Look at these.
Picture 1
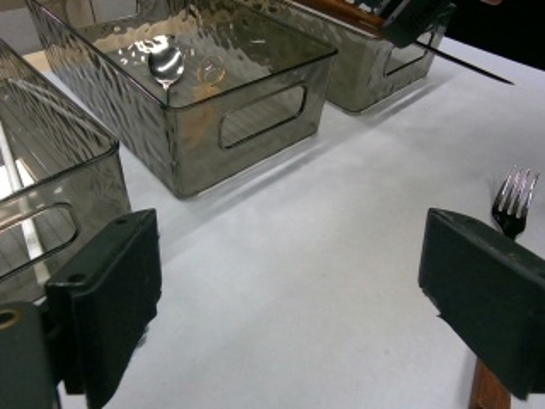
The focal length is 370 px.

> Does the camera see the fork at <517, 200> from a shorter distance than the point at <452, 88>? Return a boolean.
True
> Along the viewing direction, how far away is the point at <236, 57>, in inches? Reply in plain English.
Roughly 15.1 inches.
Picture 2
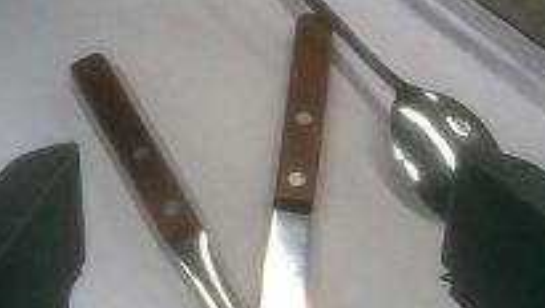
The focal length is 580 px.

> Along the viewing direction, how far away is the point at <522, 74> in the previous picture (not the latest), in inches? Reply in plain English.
It's roughly 18.7 inches from the lens.
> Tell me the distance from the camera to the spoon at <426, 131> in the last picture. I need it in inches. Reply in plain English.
Roughly 8.3 inches from the viewpoint.
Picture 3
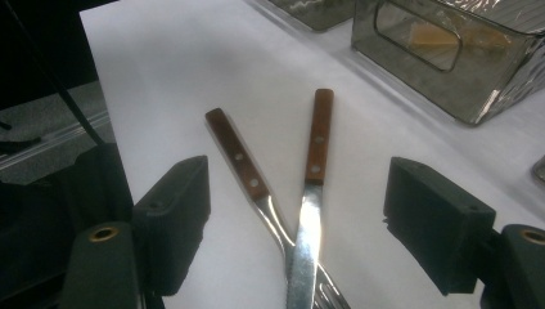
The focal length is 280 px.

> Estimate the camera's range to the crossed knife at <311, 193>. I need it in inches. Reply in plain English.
Looks like 7.6 inches.
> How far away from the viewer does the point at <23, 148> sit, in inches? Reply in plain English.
45.4 inches, roughly.
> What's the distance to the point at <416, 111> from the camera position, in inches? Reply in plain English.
9.2 inches.
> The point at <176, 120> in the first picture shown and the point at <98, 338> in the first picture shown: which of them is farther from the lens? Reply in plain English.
The more distant is the point at <176, 120> in the first picture shown.
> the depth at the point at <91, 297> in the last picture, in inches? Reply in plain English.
Close to 1.8 inches.
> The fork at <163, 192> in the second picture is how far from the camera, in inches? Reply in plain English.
The depth is 7.7 inches.
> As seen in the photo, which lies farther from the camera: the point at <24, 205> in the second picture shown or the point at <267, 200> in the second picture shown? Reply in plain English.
The point at <267, 200> in the second picture shown is farther.
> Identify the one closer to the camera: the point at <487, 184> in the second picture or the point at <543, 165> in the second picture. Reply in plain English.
Going with the point at <487, 184> in the second picture.
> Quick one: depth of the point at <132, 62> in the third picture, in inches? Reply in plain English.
Looks like 12.7 inches.
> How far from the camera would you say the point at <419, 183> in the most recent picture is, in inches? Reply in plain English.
It's 3.2 inches away.
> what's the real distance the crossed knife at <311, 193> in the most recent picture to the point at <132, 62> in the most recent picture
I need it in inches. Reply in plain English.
Roughly 10.5 inches in a straight line.
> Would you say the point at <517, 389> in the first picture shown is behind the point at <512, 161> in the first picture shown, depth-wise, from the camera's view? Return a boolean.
False
